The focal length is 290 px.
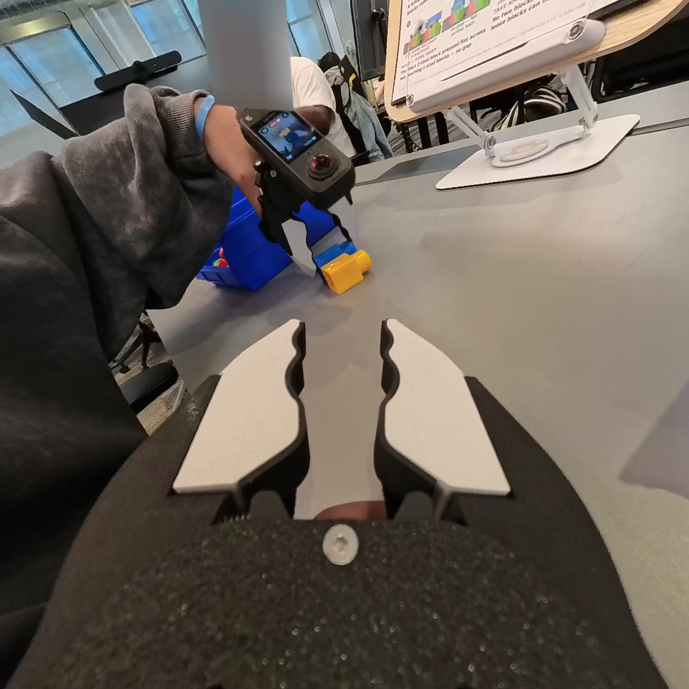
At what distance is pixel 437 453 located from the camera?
6.9cm

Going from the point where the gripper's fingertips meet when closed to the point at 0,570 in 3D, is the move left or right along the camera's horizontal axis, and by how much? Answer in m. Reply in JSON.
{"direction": "left", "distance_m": 0.203}

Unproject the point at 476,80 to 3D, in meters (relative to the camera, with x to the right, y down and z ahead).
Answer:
(0.150, -0.300, 0.329)

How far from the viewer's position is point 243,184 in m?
0.311

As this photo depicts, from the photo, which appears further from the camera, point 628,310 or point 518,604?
point 628,310

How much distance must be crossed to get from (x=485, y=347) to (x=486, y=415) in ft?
0.490

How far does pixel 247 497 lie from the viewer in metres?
0.063

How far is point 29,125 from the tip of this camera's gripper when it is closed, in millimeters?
5598

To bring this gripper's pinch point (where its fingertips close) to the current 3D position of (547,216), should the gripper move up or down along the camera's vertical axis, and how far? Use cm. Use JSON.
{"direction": "up", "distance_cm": 12.5}

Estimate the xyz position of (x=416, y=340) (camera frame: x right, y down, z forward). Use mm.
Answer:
(27, -2, 110)

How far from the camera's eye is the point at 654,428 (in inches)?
5.43

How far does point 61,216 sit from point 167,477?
1.198 feet

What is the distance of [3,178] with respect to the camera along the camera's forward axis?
289 millimetres

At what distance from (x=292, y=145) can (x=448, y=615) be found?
28.5cm

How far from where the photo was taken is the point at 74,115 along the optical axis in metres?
2.765

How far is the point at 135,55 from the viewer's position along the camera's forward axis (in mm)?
3647

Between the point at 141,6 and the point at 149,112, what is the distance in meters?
5.738

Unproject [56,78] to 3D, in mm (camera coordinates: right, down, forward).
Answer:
(-3441, -3188, 3458)

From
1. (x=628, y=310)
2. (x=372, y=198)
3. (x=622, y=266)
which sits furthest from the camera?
(x=372, y=198)

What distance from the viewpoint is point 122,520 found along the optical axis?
0.183 feet

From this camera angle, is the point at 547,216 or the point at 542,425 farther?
the point at 547,216

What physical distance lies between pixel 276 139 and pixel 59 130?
1287 millimetres

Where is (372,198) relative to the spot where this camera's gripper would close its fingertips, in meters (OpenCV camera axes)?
(0.059, -0.299, 0.467)

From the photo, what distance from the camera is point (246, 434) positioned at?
0.239 feet

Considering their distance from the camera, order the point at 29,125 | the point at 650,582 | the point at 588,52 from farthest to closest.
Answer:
the point at 29,125
the point at 588,52
the point at 650,582

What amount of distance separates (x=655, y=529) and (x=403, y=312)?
0.207 metres

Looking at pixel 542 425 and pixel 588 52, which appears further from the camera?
pixel 588 52
